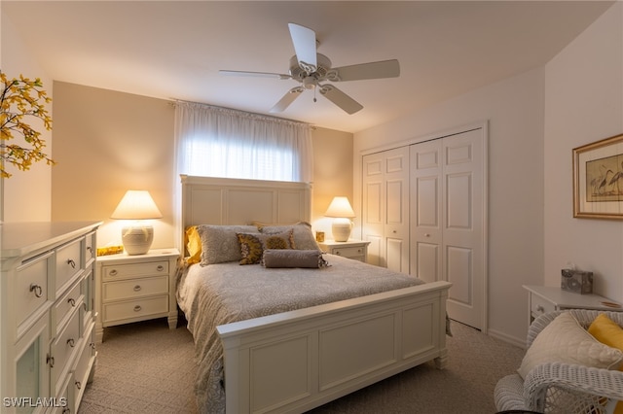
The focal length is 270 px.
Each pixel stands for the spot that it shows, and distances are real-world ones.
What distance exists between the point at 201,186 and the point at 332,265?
5.87ft

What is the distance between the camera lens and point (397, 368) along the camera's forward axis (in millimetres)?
1837

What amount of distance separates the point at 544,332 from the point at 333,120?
329 centimetres

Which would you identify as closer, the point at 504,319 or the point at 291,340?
the point at 291,340

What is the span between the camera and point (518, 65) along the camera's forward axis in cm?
233

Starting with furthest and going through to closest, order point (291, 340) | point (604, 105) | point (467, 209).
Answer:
point (467, 209)
point (604, 105)
point (291, 340)

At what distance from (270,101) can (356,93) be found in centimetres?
101

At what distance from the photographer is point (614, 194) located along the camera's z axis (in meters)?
1.68

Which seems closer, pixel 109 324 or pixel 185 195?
pixel 109 324

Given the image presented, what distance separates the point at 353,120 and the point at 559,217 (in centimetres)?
256

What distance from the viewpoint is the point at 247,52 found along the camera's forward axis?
7.08 ft

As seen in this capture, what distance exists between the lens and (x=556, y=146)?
221 cm

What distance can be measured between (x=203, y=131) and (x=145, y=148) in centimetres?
67

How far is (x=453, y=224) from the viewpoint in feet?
9.98

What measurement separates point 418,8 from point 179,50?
177 centimetres

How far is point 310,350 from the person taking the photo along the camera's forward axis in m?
1.50

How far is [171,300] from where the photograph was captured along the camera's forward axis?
8.96 feet

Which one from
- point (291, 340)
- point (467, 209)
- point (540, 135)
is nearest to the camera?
point (291, 340)

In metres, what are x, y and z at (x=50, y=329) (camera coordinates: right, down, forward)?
(-1.02, 0.48, 1.04)

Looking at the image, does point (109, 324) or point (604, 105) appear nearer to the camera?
point (604, 105)

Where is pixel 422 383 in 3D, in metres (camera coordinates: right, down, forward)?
(0.80, 1.26, 1.91)

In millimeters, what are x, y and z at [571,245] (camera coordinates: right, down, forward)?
(1993, 294, 2045)

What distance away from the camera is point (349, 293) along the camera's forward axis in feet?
5.82
